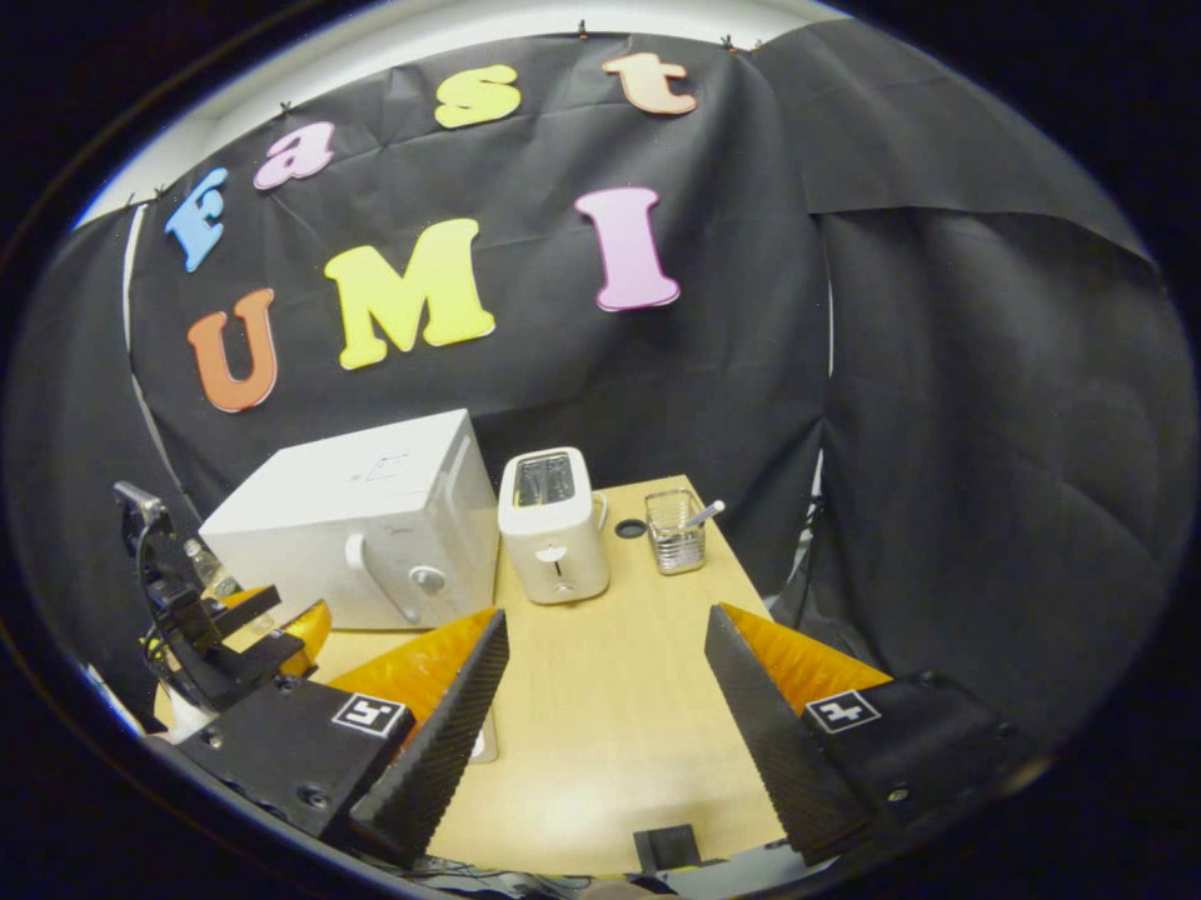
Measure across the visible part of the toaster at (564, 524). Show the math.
Real size ≈ 12.9 cm
Opposite edges: (500, 530), (602, 522)
Apparent size = √((602 - 500)² + (530 - 522)²) = 102 px
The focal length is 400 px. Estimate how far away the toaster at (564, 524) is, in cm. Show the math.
Depth = focal length × real size / apparent size = 400 × 12.9 / 102 = 50.6 cm
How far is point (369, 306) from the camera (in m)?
0.70
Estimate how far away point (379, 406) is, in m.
0.80
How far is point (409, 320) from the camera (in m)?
0.73
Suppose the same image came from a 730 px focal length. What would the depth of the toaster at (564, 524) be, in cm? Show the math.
Depth = focal length × real size / apparent size = 730 × 12.9 / 102 = 92.3 cm
